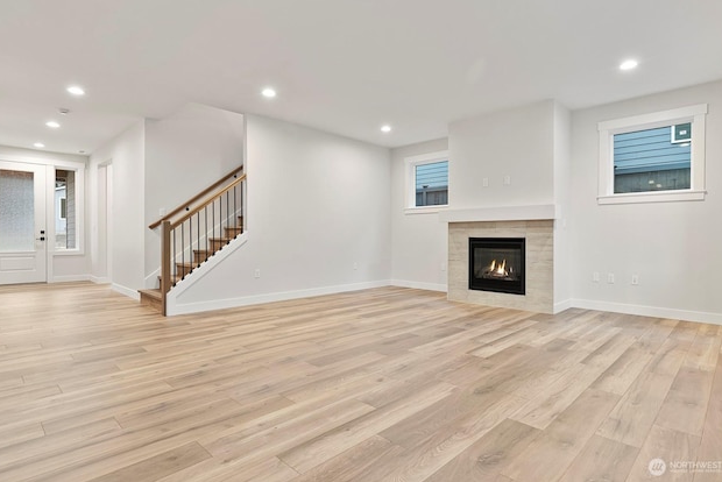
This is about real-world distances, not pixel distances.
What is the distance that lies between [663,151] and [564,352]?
3241mm

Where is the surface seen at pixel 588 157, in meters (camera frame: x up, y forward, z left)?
(1.11, 5.06, -3.02)

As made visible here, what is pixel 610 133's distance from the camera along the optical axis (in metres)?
4.94

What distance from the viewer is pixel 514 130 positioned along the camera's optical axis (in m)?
5.12

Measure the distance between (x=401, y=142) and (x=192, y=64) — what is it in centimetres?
410

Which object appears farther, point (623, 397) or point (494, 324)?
point (494, 324)

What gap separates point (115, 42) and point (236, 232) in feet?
10.1

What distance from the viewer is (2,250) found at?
7.40 meters

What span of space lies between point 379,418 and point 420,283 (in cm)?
518

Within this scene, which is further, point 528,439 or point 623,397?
point 623,397

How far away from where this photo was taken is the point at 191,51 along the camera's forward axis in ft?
11.6

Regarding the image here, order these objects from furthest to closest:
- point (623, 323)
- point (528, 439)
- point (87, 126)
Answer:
point (87, 126), point (623, 323), point (528, 439)

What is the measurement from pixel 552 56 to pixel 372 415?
3.57 metres

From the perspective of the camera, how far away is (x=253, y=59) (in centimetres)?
369

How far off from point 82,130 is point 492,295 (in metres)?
7.05

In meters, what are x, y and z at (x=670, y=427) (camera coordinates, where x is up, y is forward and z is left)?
(-0.95, 1.94, -1.57)

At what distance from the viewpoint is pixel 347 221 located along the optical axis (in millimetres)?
6796

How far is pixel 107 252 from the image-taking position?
7.84 m

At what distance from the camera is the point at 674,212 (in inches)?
175

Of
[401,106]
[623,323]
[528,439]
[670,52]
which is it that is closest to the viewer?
[528,439]

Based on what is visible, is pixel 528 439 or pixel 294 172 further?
pixel 294 172

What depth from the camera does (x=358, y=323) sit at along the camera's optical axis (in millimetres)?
4254

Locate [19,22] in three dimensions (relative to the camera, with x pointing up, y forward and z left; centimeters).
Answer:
(174, 304, 273)
